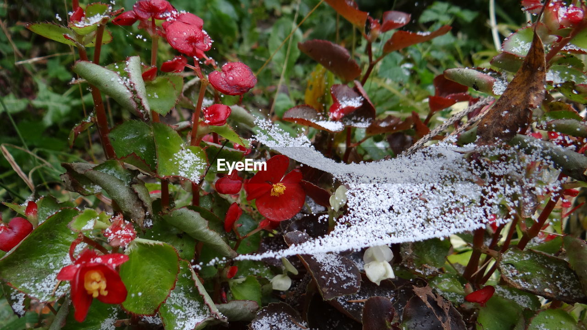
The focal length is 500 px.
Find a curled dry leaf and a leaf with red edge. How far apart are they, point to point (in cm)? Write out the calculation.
Curled dry leaf: pixel (516, 98), depth ≈ 21.4 cm
Leaf with red edge: pixel (328, 269), depth ≈ 21.2 cm
Offset in the image plane ≈ 10.8 cm
Depth offset = 21.4 − 21.2 = 0.2 cm
Distance = √(offset in the image plane² + depth offset²) = √(10.8² + 0.2²) = 10.8 cm
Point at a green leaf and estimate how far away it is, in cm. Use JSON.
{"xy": [112, 185], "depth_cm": 20.8}
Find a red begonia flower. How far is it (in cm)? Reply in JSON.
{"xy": [94, 281], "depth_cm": 16.7}
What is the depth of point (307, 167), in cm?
24.9
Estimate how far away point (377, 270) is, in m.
0.222
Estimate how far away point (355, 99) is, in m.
0.277
